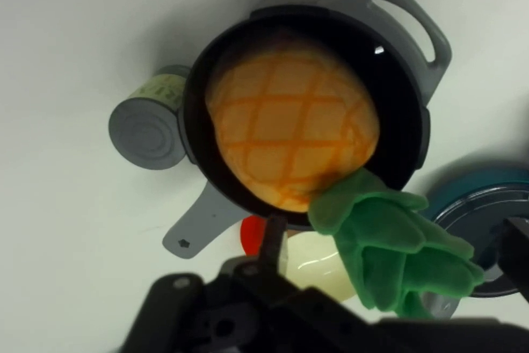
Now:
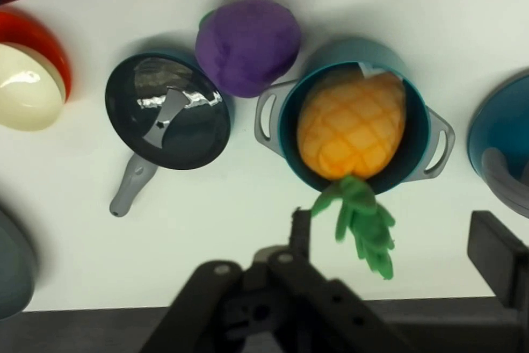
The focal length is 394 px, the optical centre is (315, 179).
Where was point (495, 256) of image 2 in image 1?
on the gripper
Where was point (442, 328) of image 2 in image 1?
on the gripper
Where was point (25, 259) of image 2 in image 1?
out of view
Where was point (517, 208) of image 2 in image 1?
out of view
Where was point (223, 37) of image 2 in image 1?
out of view
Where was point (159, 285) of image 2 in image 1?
out of view
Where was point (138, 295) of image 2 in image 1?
out of view
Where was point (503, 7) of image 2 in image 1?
out of view
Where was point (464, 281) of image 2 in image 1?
out of view
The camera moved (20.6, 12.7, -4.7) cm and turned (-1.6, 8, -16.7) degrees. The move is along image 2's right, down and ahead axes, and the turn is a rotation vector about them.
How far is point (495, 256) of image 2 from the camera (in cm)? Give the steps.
Match in image 1: it moves with the camera, so can't triangulate
Depth ≈ 14.1 cm
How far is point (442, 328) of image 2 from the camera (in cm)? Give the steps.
Match in image 1: it moves with the camera, so can't triangulate
Depth ≈ 9.4 cm
